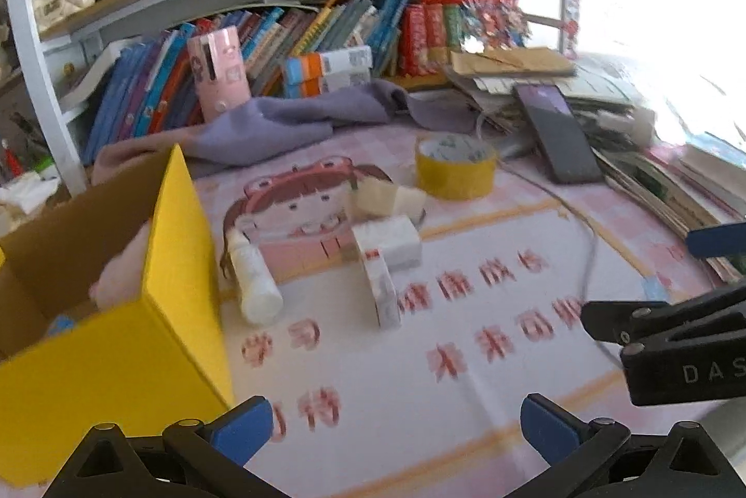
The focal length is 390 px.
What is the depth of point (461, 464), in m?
0.20
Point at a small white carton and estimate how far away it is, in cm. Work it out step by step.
Pixel: (381, 287)
Opposite edges: (373, 256), (392, 328)
Size in the image = √((392 − 373)² + (328 − 256)²) = 74 px
True size ≈ 5.4 cm
Depth = focal length × true size ÷ size in the image = 390 × 5.4 ÷ 74 = 28.5 cm
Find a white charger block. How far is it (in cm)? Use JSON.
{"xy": [390, 242], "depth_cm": 30.1}
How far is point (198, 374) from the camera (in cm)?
18.4
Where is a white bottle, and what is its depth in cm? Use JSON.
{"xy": [255, 278], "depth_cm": 27.3}
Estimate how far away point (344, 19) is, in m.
0.52
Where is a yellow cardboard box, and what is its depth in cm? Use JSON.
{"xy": [111, 340], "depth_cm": 14.4}
